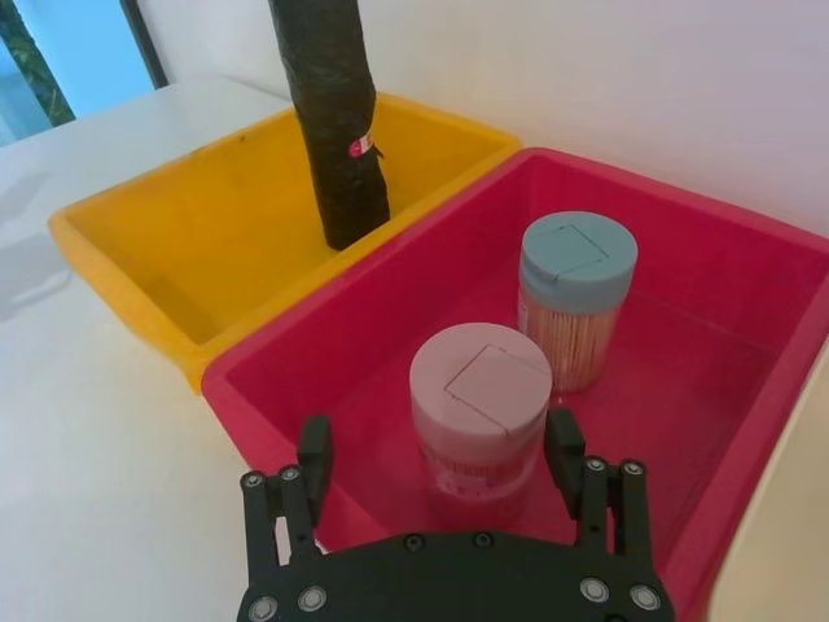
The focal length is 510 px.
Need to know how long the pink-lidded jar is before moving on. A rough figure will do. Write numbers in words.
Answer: Seven centimetres.
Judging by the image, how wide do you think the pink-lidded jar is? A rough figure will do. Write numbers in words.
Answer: Five centimetres.
